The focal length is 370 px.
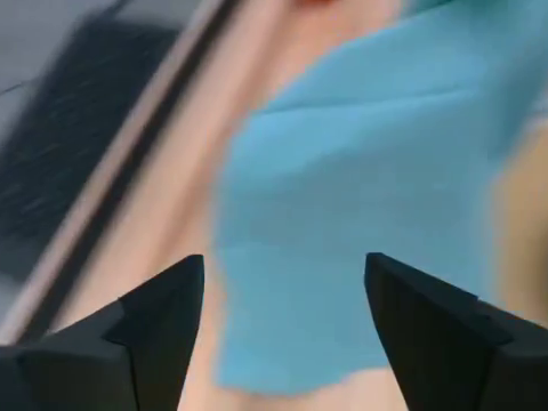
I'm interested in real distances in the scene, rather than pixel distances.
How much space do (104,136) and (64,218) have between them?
16.6cm

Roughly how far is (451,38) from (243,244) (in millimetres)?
352

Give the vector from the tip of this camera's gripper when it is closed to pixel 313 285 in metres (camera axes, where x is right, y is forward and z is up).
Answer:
(0.031, 0.220, -0.051)

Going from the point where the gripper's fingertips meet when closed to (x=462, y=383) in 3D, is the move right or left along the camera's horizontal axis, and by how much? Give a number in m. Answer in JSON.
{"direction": "right", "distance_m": 0.030}

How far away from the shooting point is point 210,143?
15.46 inches

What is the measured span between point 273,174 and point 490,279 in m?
0.219

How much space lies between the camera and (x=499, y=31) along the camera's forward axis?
0.454 meters

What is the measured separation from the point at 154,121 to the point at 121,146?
0.045 m

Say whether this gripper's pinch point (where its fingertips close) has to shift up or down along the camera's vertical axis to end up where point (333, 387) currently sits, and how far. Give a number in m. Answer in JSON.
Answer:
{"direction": "down", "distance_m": 0.126}

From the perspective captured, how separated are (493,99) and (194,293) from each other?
43.6 centimetres

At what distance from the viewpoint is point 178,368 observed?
0.261 ft

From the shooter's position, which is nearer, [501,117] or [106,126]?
[501,117]

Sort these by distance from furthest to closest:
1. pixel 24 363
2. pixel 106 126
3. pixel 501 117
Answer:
pixel 106 126, pixel 501 117, pixel 24 363

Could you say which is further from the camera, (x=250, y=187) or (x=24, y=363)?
(x=250, y=187)

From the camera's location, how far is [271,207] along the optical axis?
0.363m

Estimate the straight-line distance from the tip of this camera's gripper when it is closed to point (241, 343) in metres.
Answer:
0.225

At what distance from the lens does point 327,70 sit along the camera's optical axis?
43.4cm

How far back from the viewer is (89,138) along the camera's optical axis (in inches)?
25.60

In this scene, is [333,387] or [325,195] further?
[325,195]

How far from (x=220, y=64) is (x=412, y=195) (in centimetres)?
26.3

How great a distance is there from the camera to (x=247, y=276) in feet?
1.097

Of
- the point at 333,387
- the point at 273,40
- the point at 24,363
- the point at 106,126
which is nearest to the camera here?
the point at 24,363

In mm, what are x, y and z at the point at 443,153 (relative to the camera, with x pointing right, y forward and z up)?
(173, 390, 53)

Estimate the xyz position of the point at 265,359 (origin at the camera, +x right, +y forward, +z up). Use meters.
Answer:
(-0.008, 0.306, -0.128)

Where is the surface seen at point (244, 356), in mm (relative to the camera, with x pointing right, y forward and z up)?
(-25, 306, -126)

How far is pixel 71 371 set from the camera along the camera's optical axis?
40 mm

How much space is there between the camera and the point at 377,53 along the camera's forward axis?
1.453 feet
